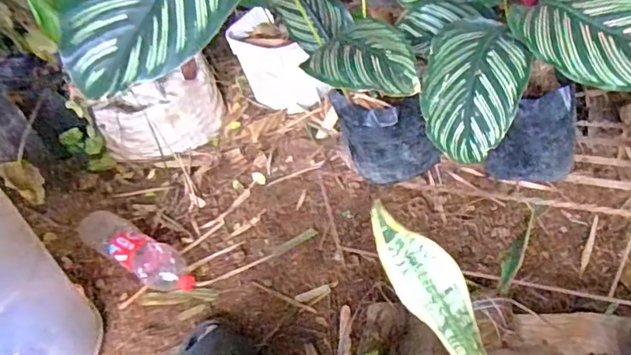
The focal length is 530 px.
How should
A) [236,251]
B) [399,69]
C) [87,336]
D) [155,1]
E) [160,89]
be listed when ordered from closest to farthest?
1. [155,1]
2. [399,69]
3. [87,336]
4. [236,251]
5. [160,89]

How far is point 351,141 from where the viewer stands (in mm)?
812

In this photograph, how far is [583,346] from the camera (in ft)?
2.744

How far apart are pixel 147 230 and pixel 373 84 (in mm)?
871

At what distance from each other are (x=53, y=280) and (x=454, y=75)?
2.609 ft

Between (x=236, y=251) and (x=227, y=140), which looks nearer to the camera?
(x=236, y=251)

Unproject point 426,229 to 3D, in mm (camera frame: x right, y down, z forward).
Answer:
(241, 111, 1117)

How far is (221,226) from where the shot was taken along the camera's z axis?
130.2 centimetres

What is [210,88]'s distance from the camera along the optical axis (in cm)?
153.8

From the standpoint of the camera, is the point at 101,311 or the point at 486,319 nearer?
the point at 486,319

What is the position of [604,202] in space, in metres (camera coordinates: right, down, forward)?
(0.653, 0.056, 1.111)

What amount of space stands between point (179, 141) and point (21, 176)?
1.211ft

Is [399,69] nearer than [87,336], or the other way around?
[399,69]

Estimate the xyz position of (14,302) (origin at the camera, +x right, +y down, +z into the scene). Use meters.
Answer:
(-0.463, 0.196, 0.931)

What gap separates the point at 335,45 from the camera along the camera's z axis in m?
0.663

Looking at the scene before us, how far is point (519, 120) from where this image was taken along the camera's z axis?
2.337 feet

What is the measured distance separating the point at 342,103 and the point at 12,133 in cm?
81.7

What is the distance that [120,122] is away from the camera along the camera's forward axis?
1.407 meters

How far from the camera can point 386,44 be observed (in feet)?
2.133

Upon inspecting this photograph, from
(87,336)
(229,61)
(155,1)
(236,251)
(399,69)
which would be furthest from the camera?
(229,61)

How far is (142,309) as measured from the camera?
45.11 inches

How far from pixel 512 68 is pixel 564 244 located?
24.04 inches

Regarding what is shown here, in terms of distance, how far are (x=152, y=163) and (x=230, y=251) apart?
405 mm
